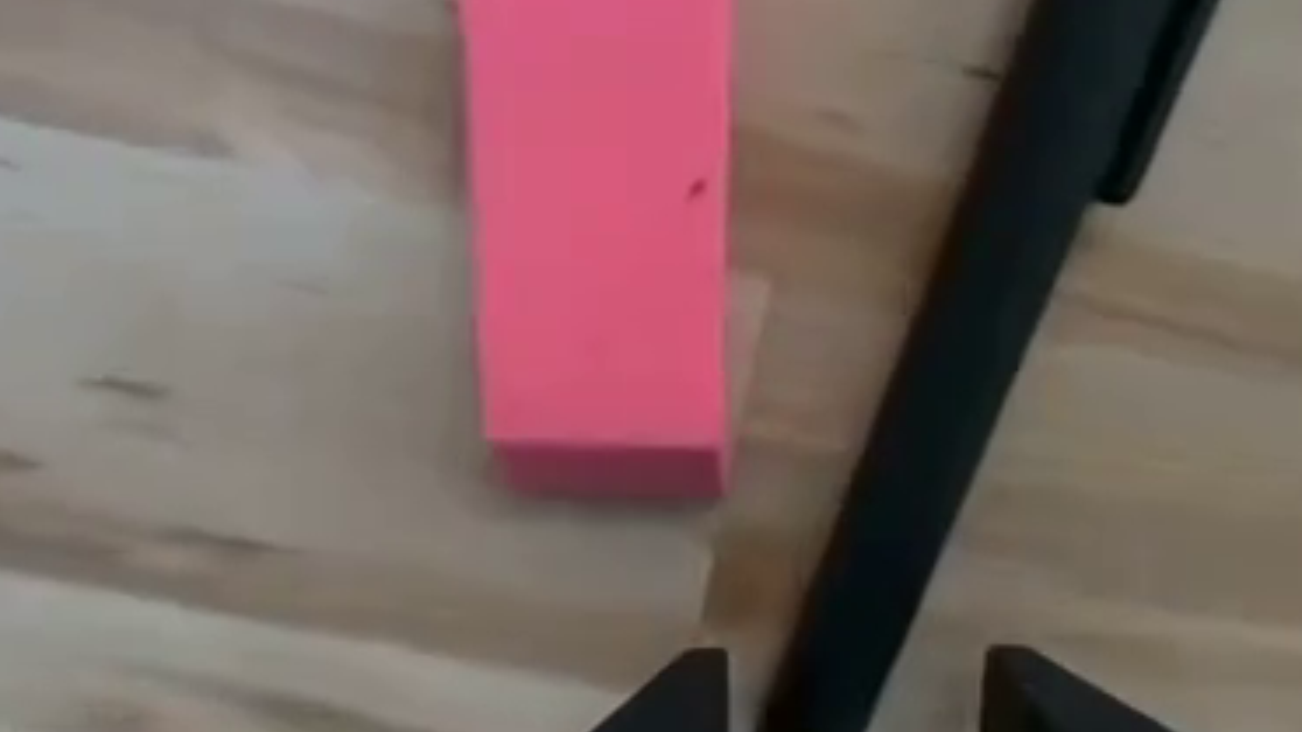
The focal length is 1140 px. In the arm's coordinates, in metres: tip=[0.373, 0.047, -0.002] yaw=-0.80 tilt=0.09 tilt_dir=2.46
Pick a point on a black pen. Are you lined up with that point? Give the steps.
Black pen: at (967, 323)
Spot straight below the gripper: (868, 689)
Gap right in the picture ≈ 0.008 m
Gap up in the picture ≈ 0.035 m
Picture right, in the arm's axes = (cos(yaw), sin(yaw)) = (cos(-0.80), sin(-0.80)) = (0.697, -0.717)
Picture up, in the arm's axes = (-sin(yaw), cos(yaw)) = (0.717, 0.697)
Move = gap right × picture right + gap up × picture up = 0.008 × (0.697, -0.717) + 0.035 × (0.717, 0.697) = (0.031, 0.019) m
Target = tip + move = (0.373, 0.047) + (0.031, 0.019) = (0.404, 0.066) m
Distance to move = √(0.031² + 0.019²) = 0.036 m
Lined up (within 0.02 m)? 0.036 ≥ 0.02, so no
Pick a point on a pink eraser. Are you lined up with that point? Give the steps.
Pink eraser: at (600, 183)
Spot straight below the gripper: (868, 689)
Gap right in the picture ≈ -0.023 m
Gap up in the picture ≈ 0.047 m
Picture right, in the arm's axes = (cos(yaw), sin(yaw)) = (cos(-0.80), sin(-0.80)) = (0.697, -0.717)
Picture up, in the arm's axes = (-sin(yaw), cos(yaw)) = (0.717, 0.697)
Move = gap right × picture right + gap up × picture up = -0.023 × (0.697, -0.717) + 0.047 × (0.717, 0.697) = (0.018, 0.049) m
Target = tip + move = (0.373, 0.047) + (0.018, 0.049) = (0.391, 0.096) m
Distance to move = √(0.018² + 0.049²) = 0.052 m
Lined up (within 0.02 m)? 0.052 ≥ 0.02, so no
